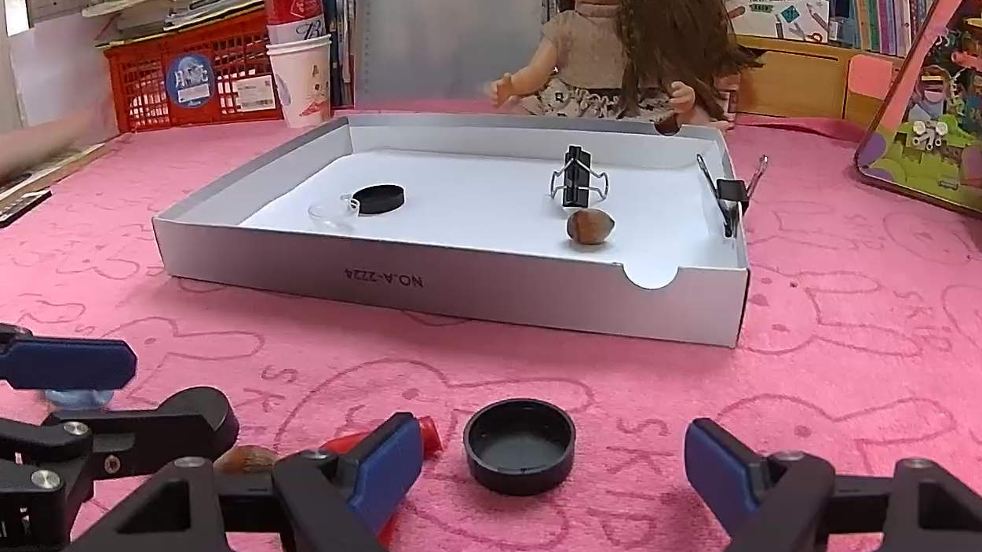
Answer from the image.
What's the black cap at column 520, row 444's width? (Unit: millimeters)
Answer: 34 mm
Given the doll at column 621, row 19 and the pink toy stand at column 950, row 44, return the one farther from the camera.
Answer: The doll
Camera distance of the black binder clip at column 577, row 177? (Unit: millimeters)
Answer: 342 mm
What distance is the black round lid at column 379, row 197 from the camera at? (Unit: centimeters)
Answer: 35.4 cm
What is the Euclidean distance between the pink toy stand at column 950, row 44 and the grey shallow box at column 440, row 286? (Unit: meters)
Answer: 0.391 m
